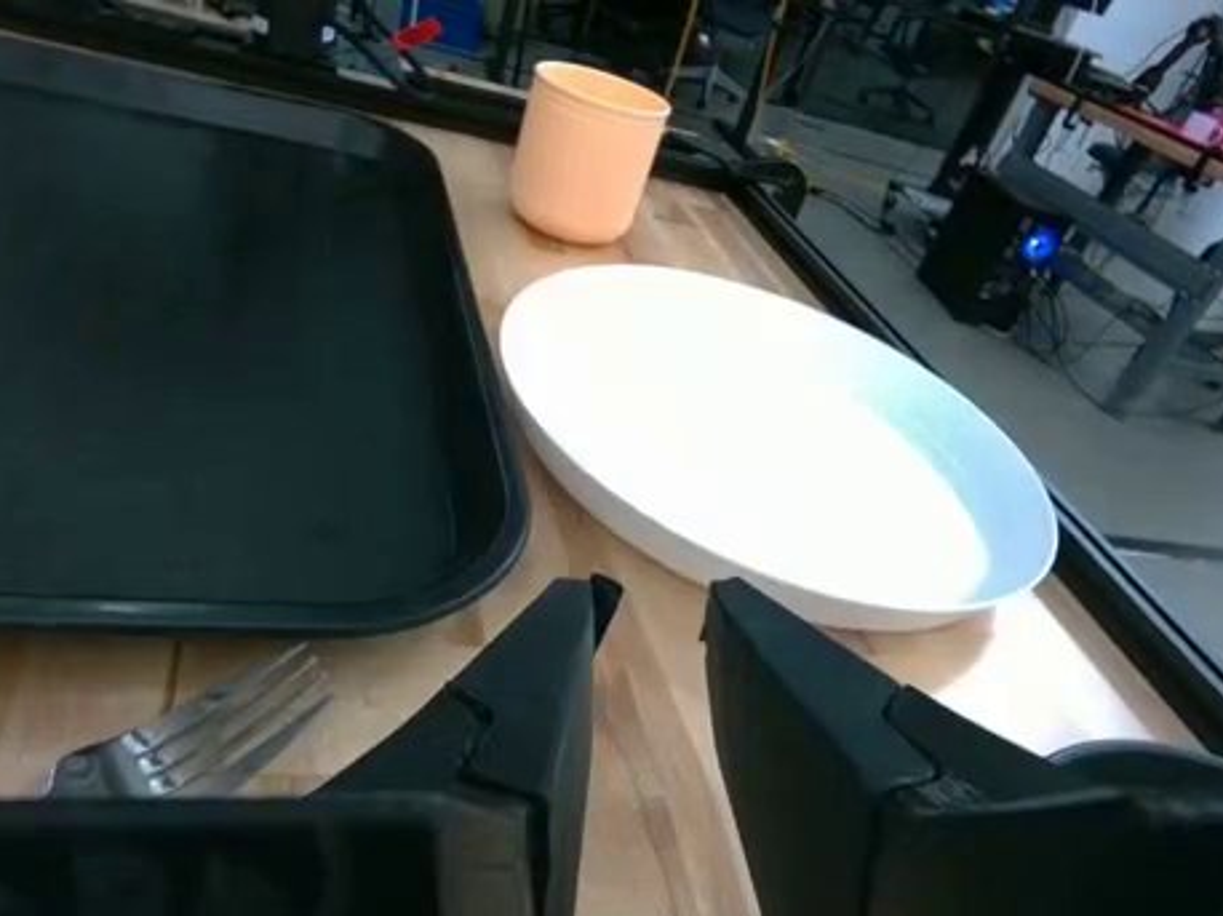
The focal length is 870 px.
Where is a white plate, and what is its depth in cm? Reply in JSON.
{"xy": [775, 458], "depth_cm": 42.2}
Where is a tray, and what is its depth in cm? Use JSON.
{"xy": [84, 348], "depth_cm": 33.6}
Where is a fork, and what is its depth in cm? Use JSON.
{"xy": [206, 727], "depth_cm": 21.8}
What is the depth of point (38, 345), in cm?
33.0
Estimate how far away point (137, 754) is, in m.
0.209
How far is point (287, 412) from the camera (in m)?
0.342
